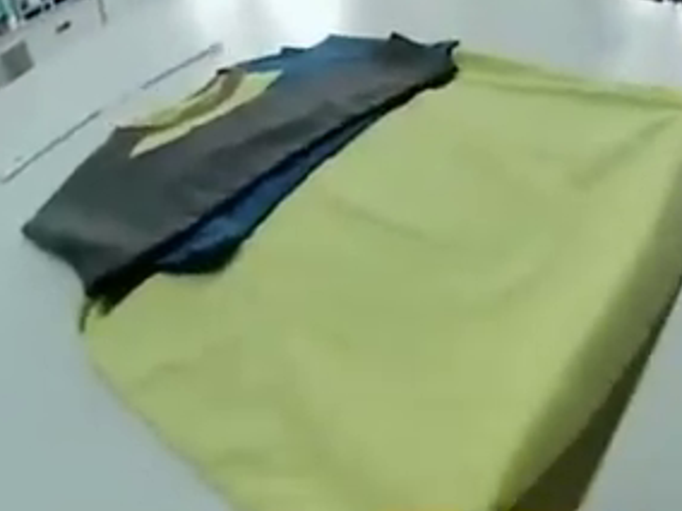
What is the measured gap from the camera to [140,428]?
0.182 m

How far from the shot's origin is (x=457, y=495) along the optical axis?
4.86 inches

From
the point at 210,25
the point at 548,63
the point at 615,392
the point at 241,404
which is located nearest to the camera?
the point at 615,392

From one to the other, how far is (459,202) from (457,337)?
0.282 ft

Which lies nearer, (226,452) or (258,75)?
(226,452)

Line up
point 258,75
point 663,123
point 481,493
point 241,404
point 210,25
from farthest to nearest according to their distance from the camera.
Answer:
1. point 210,25
2. point 258,75
3. point 663,123
4. point 241,404
5. point 481,493

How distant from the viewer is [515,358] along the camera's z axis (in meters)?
0.160

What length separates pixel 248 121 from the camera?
14.04 inches

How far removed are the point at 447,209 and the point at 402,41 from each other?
0.251 meters

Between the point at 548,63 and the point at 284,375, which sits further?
the point at 548,63

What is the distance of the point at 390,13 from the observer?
0.564 m

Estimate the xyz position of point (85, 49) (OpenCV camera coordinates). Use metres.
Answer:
(-0.523, -0.399, 0.844)

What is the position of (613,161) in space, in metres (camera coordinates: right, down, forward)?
(0.146, -0.055, 0.247)

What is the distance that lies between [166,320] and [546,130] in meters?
0.235

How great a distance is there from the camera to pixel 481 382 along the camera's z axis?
0.517 feet

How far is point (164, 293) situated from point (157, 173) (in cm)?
12.2

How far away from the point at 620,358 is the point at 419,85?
25.6cm

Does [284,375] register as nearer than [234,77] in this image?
Yes

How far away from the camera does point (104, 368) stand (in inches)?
8.22

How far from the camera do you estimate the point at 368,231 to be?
0.775 feet

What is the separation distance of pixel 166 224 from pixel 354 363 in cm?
14.7

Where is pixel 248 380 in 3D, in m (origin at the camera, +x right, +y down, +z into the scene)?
(-0.036, 0.045, 0.186)

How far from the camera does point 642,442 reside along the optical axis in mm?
136
